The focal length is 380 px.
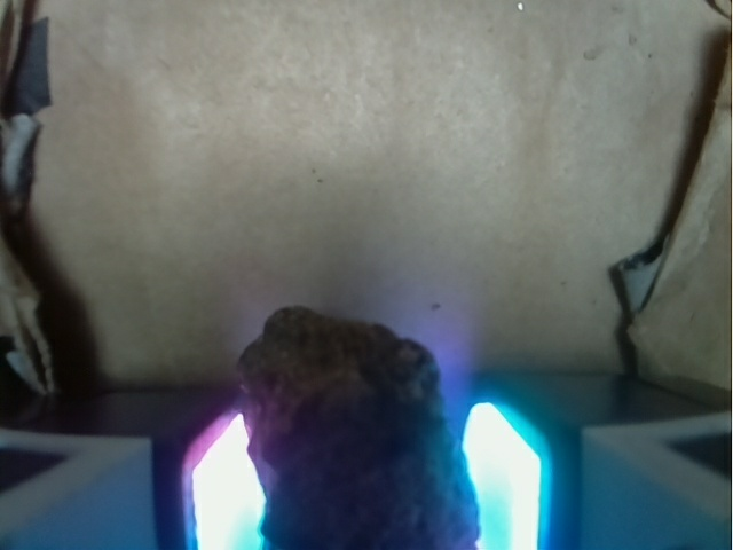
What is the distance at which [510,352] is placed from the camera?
0.208ft

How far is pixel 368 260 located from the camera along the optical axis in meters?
0.06

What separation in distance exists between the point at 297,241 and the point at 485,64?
0.04 metres

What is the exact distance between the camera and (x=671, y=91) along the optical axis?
53mm

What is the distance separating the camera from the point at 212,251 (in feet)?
0.20

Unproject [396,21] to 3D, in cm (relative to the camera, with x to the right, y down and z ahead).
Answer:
(0.7, -3.7, 5.2)

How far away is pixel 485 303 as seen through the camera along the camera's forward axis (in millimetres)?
61

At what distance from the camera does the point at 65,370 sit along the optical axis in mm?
63

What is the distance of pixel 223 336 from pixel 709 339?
8.4cm

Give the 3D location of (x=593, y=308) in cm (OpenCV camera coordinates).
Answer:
(4.1, 0.5, 6.1)

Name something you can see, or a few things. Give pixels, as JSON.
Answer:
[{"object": "rock", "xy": [348, 423]}]

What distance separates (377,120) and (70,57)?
4.7 centimetres

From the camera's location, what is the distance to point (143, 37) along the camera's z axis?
0.05 m

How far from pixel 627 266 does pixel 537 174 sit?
2.2 centimetres

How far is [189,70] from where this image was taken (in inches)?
2.09
